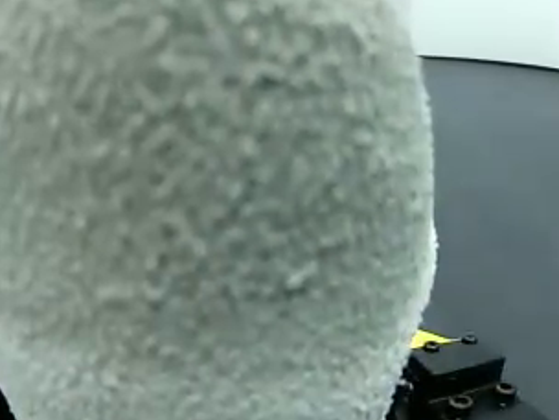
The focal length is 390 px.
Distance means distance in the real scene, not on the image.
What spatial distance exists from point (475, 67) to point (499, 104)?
101 mm

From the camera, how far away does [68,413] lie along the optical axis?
0.141 ft

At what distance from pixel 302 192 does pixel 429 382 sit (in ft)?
0.178

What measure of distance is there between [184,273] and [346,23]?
32 millimetres

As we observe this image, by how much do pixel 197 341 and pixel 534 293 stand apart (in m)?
0.167

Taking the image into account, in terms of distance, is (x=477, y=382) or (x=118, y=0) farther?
(x=477, y=382)

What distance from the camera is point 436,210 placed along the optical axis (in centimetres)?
19.0

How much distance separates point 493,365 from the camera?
0.071 m

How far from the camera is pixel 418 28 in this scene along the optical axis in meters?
0.364

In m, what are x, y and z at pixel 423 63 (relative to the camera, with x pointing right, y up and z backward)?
(0.157, 0.148, -0.370)

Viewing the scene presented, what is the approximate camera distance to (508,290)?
150 mm

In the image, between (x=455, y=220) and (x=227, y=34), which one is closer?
(x=227, y=34)

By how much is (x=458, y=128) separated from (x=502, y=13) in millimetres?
237

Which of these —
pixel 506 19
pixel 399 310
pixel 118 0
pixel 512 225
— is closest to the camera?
pixel 118 0

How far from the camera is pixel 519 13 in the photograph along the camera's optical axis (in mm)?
364

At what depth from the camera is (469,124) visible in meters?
0.268

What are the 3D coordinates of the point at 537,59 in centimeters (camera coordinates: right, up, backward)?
(35.7, 18.7, -41.0)

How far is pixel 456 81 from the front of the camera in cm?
33.9

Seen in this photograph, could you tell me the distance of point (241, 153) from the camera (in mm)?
38

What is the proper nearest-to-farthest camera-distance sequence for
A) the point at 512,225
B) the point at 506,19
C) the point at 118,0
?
1. the point at 118,0
2. the point at 512,225
3. the point at 506,19

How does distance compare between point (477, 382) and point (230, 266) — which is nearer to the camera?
point (230, 266)

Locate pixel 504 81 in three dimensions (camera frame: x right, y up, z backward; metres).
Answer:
(0.252, 0.131, -0.358)

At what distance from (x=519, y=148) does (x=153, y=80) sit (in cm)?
28.8
